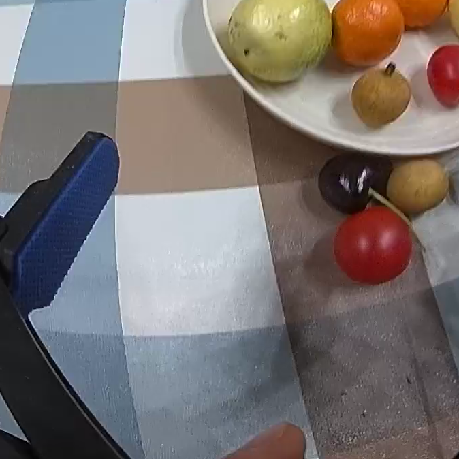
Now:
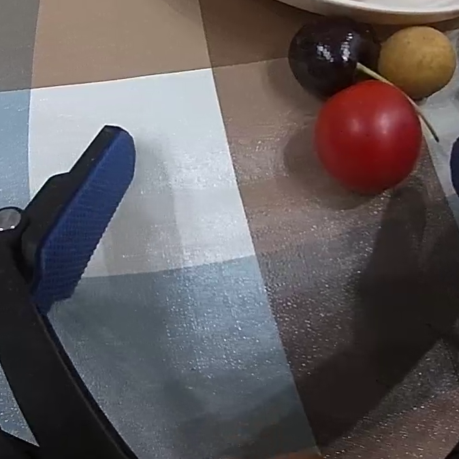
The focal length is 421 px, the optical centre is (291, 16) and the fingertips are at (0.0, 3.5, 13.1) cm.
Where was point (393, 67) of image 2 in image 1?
[396, 193]
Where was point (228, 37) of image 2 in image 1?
[272, 161]
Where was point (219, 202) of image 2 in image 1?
[260, 286]
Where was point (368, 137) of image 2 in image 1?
[371, 250]
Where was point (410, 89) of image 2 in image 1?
[408, 210]
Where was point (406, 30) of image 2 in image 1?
[410, 164]
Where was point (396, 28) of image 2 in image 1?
[403, 160]
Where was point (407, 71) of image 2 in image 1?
[407, 197]
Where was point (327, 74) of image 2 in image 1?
[346, 197]
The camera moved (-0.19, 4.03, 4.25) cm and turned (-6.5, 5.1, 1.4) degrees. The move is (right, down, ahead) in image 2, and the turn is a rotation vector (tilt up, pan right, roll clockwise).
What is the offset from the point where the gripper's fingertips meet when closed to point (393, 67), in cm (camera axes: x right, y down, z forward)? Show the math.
In image 1: (396, 193)
Lens distortion: too large to triangulate
Depth ≈ 14.0 cm
Right of the camera = (x - centre x) × depth / focal length = (393 - 291) × 14.0 / 421 = 3.4 cm
Down from the camera = (y - centre y) × depth / focal length = (67 - 16) × 14.0 / 421 = 1.7 cm
Offset = (right, down, depth) - fingertips = (3.4, 1.7, 14.0) - (0.0, 3.5, 13.1) = (3.4, -1.8, 0.9) cm
Is that point where the fingertips would close? maybe
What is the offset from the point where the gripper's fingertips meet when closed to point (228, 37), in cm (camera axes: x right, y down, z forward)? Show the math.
In image 1: (272, 161)
Lens distortion: too large to triangulate
Depth ≈ 16.1 cm
Right of the camera = (x - centre x) × depth / focal length = (228 - 291) × 16.1 / 421 = -2.4 cm
Down from the camera = (y - centre y) × depth / focal length = (37 - 16) × 16.1 / 421 = 0.8 cm
Offset = (right, down, depth) - fingertips = (-2.4, 0.8, 16.1) - (0.0, 3.5, 13.1) = (-2.4, -2.7, 3.0) cm
Is that point where the fingertips would close? no
